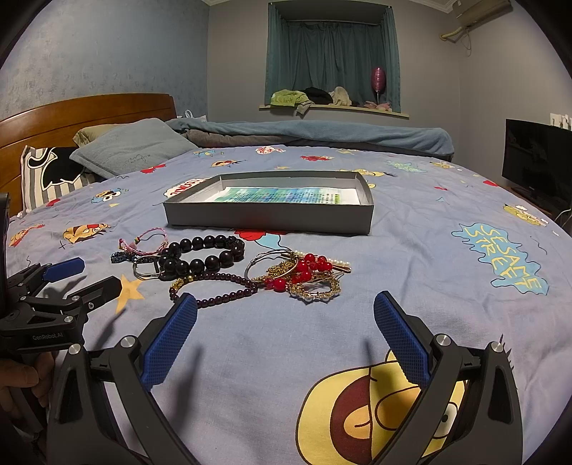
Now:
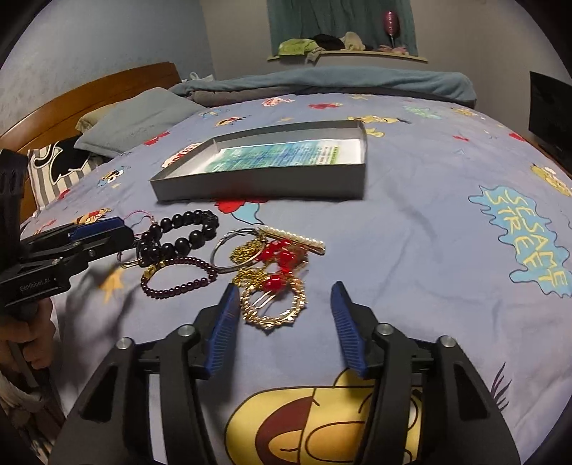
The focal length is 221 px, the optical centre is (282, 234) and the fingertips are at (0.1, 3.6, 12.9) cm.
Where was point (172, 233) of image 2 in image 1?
[193, 253]
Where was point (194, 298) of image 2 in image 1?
[241, 307]
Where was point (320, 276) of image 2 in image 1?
[352, 287]
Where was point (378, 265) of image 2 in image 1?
[394, 279]
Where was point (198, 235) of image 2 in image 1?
[228, 255]
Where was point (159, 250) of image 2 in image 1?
[187, 265]
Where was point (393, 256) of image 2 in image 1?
[404, 273]
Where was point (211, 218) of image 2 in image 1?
[238, 243]
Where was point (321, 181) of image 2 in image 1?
[337, 218]
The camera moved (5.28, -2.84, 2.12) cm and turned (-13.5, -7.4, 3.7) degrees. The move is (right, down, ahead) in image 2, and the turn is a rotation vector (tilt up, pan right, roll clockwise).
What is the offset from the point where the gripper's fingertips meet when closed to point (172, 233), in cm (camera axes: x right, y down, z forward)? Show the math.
In image 1: (193, 253)
Lens distortion: too large to triangulate
Estimated depth: about 22.6 cm
Right of the camera: about -12.5 cm
Down from the camera: about -0.2 cm
From the fingertips = (right, down, depth) - fingertips = (-12.5, -0.2, 22.6) - (0.1, 3.6, 12.9) = (-12.6, -3.8, 9.7) cm
Between the fingers? no
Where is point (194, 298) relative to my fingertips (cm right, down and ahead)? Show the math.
In image 1: (241, 307)
Lens distortion: too large to triangulate
Estimated depth: about 14.1 cm
Right of the camera: about -6.2 cm
Down from the camera: about 4.5 cm
From the fingertips = (right, down, depth) - fingertips = (-6.2, 4.5, 14.1) - (0.1, 3.6, 12.9) = (-6.3, 0.9, 1.2) cm
Between the fingers? no
